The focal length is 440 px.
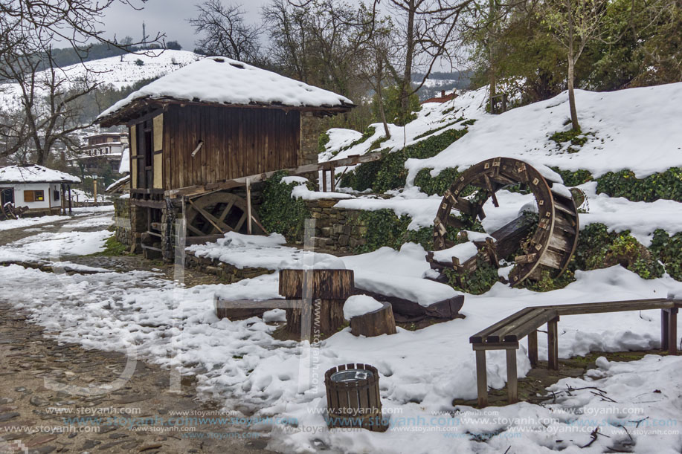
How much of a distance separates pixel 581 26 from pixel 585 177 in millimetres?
4925

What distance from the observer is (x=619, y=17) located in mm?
13281

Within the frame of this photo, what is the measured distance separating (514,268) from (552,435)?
156 inches

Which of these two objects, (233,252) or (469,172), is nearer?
(469,172)

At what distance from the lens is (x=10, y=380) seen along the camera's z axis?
4344 millimetres

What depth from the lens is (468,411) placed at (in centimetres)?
339

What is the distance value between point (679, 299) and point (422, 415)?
9.13 feet

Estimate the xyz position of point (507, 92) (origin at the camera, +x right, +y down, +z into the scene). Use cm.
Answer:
(623, -503, 1664)

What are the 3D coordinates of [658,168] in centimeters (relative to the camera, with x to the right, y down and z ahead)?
(620, -115, 868)

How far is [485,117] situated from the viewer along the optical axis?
1631 cm

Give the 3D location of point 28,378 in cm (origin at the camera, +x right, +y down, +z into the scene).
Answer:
(-310, 150, 441)

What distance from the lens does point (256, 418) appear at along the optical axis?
353cm

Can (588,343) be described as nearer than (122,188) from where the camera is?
Yes

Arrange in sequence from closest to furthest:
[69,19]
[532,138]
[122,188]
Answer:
1. [69,19]
2. [532,138]
3. [122,188]

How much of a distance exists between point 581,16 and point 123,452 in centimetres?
1322

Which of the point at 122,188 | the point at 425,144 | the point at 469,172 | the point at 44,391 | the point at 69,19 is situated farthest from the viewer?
the point at 122,188

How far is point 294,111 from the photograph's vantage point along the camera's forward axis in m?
14.1

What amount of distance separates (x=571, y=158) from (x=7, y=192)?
111 feet

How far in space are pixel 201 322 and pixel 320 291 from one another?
1.89m

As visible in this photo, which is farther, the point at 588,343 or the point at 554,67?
the point at 554,67

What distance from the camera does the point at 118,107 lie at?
13.1 metres

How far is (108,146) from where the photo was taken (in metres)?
55.9

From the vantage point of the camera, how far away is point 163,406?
12.5 ft
